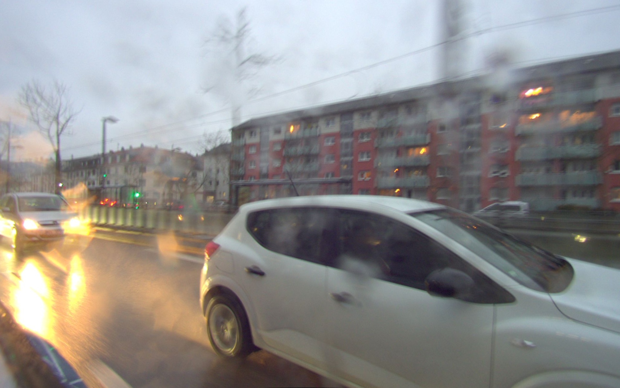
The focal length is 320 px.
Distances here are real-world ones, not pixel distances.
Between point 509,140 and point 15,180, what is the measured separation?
40.4m

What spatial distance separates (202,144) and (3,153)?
15.2 m

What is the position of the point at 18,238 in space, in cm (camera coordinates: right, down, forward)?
(-871, 133, 979)

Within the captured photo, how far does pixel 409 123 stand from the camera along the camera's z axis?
41909 millimetres

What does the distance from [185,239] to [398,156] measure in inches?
1680

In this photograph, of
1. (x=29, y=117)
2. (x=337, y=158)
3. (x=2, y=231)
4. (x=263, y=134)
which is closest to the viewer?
(x=2, y=231)

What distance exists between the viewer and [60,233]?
10.5 metres

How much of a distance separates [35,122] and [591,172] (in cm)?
4438

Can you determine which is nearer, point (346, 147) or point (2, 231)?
point (2, 231)

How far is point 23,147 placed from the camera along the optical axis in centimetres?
2233

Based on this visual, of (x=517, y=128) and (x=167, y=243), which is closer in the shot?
(x=167, y=243)

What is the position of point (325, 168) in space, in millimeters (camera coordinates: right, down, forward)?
(3034, -3612, 48503)

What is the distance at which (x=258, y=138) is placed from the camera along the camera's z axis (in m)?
56.4

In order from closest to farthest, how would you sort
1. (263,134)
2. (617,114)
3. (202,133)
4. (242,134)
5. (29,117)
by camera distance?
(29,117)
(202,133)
(617,114)
(263,134)
(242,134)

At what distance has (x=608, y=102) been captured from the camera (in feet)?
100

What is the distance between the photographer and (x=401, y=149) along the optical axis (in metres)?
41.8

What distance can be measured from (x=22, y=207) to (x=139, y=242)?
3.67 meters

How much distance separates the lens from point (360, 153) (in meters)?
45.7

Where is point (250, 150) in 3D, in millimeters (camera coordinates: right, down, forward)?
(-9800, -7343, 57745)

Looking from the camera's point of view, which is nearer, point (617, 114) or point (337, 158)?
point (617, 114)

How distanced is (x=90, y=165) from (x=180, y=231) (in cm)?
4041

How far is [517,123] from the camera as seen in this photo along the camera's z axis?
1357 inches

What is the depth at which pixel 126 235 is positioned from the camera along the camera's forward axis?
35.9 feet
